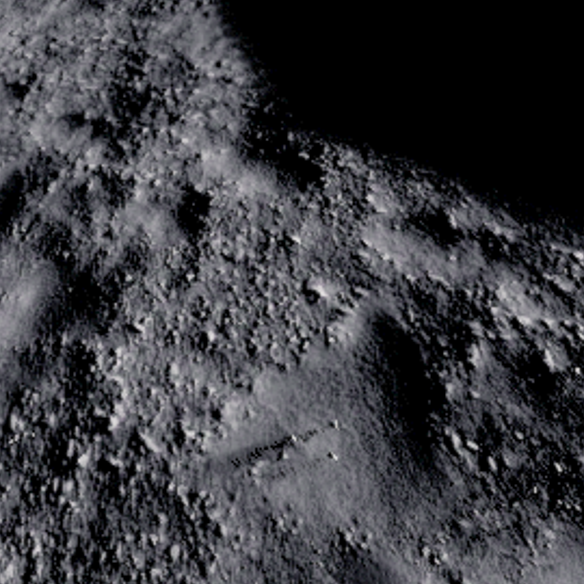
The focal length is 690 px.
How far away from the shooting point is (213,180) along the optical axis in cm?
620

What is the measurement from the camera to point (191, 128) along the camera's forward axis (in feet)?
22.3

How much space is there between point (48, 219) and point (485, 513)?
13.9 feet

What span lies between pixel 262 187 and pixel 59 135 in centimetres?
259

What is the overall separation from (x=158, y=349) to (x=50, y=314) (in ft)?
3.36

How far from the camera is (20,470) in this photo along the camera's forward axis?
4.53 meters

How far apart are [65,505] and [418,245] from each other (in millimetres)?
3055

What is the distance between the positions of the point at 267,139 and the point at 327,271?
1.82 m

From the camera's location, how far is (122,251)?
225 inches

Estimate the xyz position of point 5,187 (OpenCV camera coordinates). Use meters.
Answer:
(-2.90, -1.05, 6.57)

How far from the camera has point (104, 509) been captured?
4.32 metres

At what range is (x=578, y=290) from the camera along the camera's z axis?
4986 millimetres

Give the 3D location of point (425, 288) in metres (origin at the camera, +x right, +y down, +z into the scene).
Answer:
(0.89, -0.06, 5.12)

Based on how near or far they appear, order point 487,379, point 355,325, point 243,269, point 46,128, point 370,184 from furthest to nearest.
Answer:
1. point 46,128
2. point 370,184
3. point 243,269
4. point 355,325
5. point 487,379

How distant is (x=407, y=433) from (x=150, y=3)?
23.6 feet

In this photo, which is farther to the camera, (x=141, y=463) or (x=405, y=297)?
(x=405, y=297)

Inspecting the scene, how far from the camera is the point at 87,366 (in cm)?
495

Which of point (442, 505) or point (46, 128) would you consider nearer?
point (442, 505)

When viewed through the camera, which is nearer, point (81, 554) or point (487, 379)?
point (81, 554)

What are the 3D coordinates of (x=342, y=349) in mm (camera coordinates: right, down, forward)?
(301, 350, 4850)

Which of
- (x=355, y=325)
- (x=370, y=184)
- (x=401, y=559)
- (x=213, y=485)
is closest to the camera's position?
(x=401, y=559)

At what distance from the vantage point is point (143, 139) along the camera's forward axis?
268 inches

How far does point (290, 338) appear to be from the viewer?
495 cm
